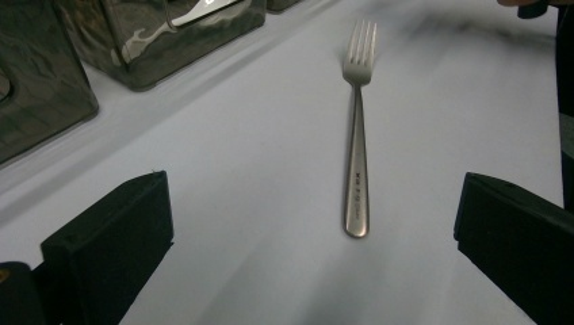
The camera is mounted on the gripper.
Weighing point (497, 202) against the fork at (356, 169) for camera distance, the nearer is point (497, 202).
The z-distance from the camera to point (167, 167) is 16.1 centimetres.
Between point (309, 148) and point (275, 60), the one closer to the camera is point (309, 148).
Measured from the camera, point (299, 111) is 20.4 centimetres away.
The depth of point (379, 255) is 14.2 centimetres.
